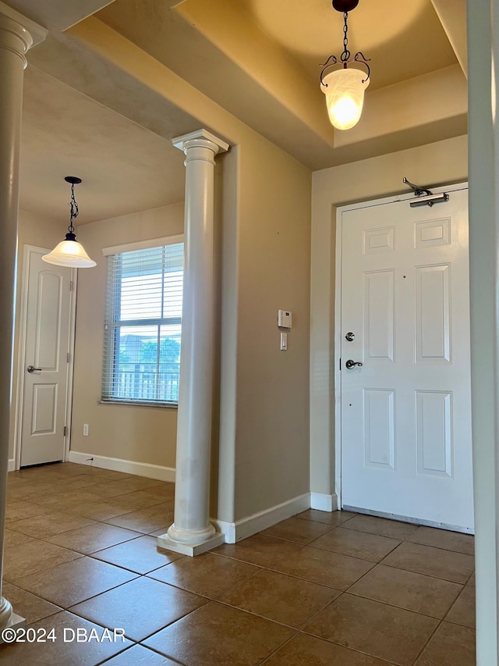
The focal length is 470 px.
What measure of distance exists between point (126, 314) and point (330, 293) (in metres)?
2.16

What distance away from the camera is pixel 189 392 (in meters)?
2.56

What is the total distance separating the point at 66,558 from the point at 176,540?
54 cm

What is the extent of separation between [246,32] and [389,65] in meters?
0.87

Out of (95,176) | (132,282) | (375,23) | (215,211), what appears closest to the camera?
(375,23)

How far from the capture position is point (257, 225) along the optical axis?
2857 millimetres

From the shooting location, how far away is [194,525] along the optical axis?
2506 millimetres

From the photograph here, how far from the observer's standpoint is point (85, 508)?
3.21 m

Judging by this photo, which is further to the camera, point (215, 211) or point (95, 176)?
point (95, 176)

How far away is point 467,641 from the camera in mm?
1669

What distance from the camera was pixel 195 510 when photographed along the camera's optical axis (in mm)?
2512

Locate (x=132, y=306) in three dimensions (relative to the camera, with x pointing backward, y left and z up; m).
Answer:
(-4.54, 1.12, 0.25)

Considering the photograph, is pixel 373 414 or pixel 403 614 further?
pixel 373 414

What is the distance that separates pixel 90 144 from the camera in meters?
3.16

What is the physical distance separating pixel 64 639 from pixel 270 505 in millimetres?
1473

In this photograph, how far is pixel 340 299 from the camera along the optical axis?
10.9 feet

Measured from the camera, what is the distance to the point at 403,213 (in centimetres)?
311

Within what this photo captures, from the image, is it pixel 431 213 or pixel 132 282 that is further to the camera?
pixel 132 282

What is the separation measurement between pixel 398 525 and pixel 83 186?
136 inches

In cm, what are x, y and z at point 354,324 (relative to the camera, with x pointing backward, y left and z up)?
(-326, -72, 6)

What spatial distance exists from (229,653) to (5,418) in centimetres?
110

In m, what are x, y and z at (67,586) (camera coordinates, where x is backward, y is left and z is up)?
(-2.04, 0.78, -1.09)

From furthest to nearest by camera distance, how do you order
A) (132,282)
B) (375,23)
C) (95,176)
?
1. (132,282)
2. (95,176)
3. (375,23)
